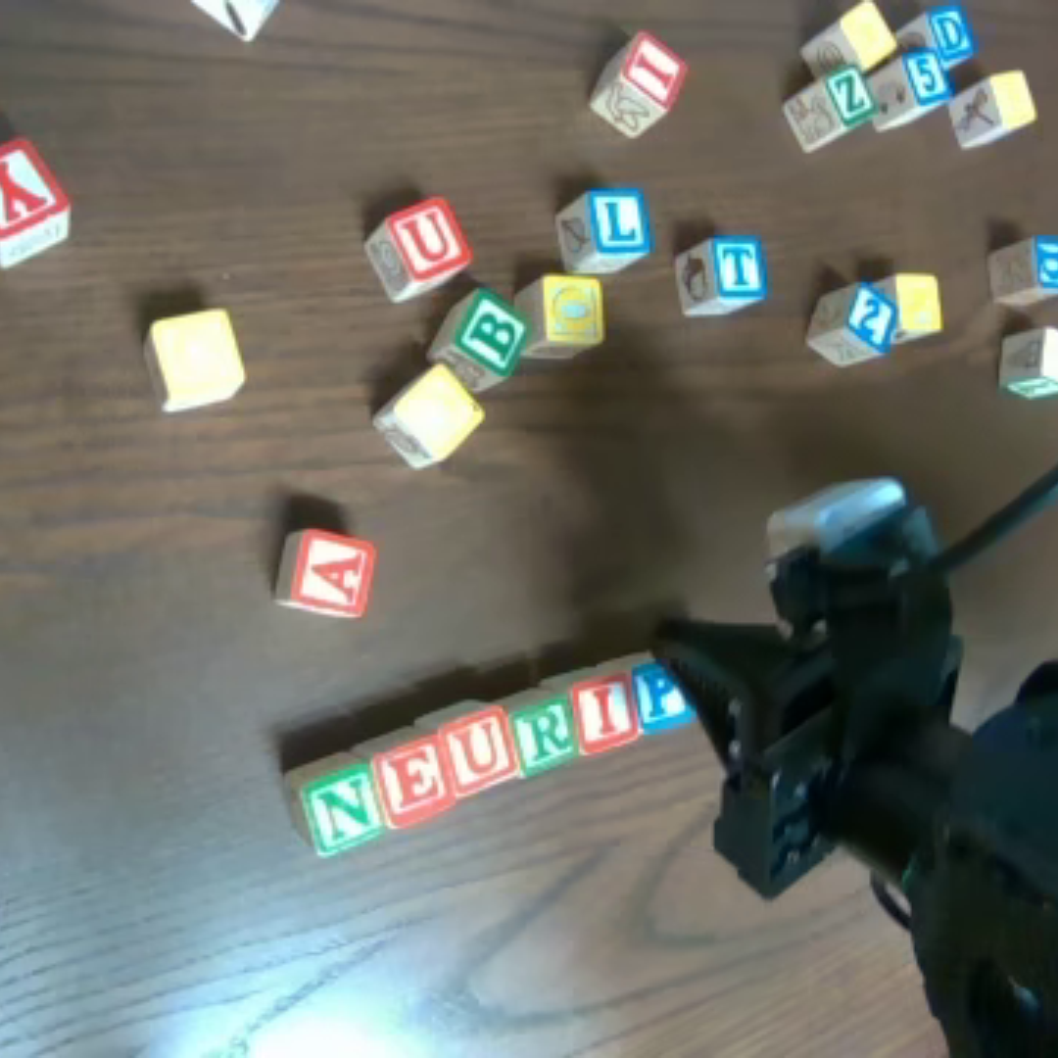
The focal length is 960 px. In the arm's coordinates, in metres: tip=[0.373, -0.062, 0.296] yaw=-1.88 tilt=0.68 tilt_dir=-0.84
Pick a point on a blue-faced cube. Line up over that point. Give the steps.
Blue-faced cube: at (721, 277)
Going straight down, the gripper lands at: (137, 699)
Error right in the picture: about 0.256 m
Error up in the picture: about 0.200 m
Picture right, in the arm's axes = (cos(yaw), sin(yaw)) = (cos(-1.88), sin(-1.88)) = (-0.304, -0.953)
Picture up, in the arm's axes = (-sin(yaw), cos(yaw)) = (0.953, -0.304)
Move = error right * picture right + error up * picture up = 0.256 * (-0.304, -0.953) + 0.200 * (0.953, -0.304) = (0.113, -0.305) m
New position = tip + move = (0.373, -0.062) + (0.113, -0.305) = (0.486, -0.367) m
Length of the move = sqrt(0.113^2 + (-0.305)^2) = 0.325 m
Lined up before moving (within 0.02 m)? 0.325 >= 0.02, so no
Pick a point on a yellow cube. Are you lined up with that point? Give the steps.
Yellow cube: at (192, 357)
Going straight down, the gripper lands at: (137, 699)
Error right in the picture: about 0.011 m
Error up in the picture: about 0.130 m
Picture right, in the arm's axes = (cos(yaw), sin(yaw)) = (cos(-1.88), sin(-1.88)) = (-0.304, -0.953)
Picture up, in the arm's axes = (-sin(yaw), cos(yaw)) = (0.953, -0.304)
Move = error right * picture right + error up * picture up = 0.011 * (-0.304, -0.953) + 0.130 * (0.953, -0.304) = (0.121, -0.050) m
New position = tip + move = (0.373, -0.062) + (0.121, -0.050) = (0.494, -0.112) m
Length of the move = sqrt(0.121^2 + (-0.050)^2) = 0.131 m
Lined up (within 0.02 m)? 0.131 >= 0.02, so no
